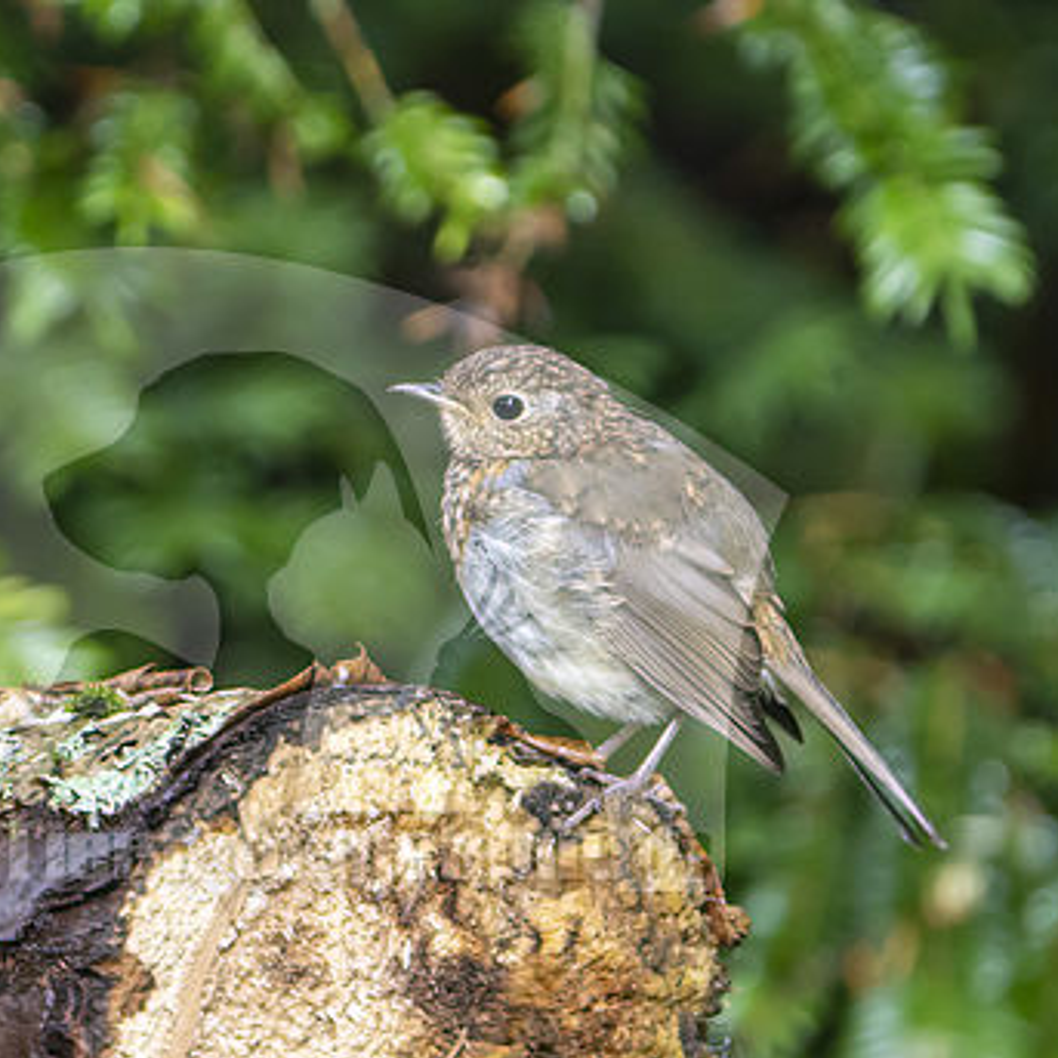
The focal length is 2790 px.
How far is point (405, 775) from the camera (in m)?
0.501
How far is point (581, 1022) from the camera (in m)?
0.516
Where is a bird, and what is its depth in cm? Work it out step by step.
Position in the image: (624, 569)
Edges: (445, 371), (939, 846)
Apparent span = sqrt((939 - 445)**2 + (846 - 371)**2) = 685 px
Physical span ~ 12.5 cm
Depth = focal length * physical span / apparent span = 2790 * 12.5 / 685 = 50.9 cm
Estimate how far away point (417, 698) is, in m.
0.504
